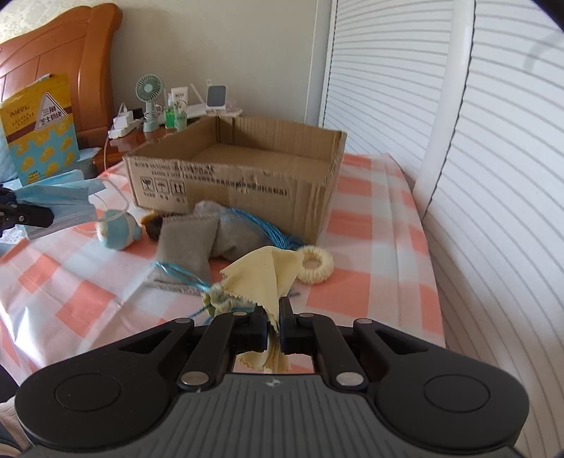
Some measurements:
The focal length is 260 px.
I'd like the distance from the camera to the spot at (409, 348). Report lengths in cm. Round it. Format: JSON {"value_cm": 7}
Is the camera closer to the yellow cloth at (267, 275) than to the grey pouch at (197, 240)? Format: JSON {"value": true}
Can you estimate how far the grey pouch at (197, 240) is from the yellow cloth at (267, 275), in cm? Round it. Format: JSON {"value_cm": 11}
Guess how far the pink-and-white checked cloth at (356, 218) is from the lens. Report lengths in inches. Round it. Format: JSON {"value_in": 13}
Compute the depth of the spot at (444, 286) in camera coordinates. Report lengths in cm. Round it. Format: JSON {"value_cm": 35}
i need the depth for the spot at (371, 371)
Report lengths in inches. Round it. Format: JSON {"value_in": 3}
